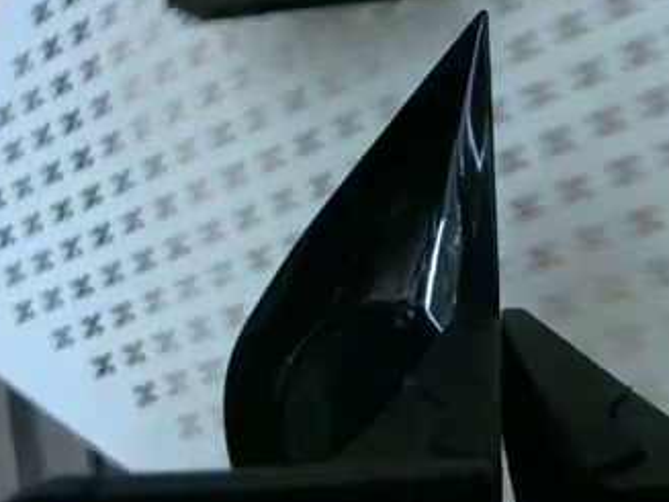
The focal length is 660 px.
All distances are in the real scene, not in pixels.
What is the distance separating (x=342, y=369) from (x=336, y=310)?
1.1cm

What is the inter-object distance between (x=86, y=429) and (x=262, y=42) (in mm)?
120

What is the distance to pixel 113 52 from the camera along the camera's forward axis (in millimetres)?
196

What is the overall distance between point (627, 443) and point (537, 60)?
0.103 meters

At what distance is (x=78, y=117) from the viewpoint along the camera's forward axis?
202 mm

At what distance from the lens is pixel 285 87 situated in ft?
0.564

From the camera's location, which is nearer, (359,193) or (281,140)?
(359,193)

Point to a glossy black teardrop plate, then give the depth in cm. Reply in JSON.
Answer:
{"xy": [377, 296], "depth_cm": 12.9}

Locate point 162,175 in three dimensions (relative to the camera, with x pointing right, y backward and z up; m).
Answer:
(-0.046, -0.190, 0.021)

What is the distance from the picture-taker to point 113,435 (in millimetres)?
201

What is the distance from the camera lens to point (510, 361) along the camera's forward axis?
8.5 cm

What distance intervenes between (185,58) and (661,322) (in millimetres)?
139

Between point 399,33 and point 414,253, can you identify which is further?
point 399,33

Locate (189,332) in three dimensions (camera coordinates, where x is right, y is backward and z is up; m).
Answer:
(-0.038, -0.188, -0.022)

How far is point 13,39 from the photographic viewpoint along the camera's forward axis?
212 millimetres

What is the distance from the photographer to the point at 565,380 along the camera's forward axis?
75 millimetres

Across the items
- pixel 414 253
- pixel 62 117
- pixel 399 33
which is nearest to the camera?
pixel 414 253

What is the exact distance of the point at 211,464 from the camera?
0.611ft
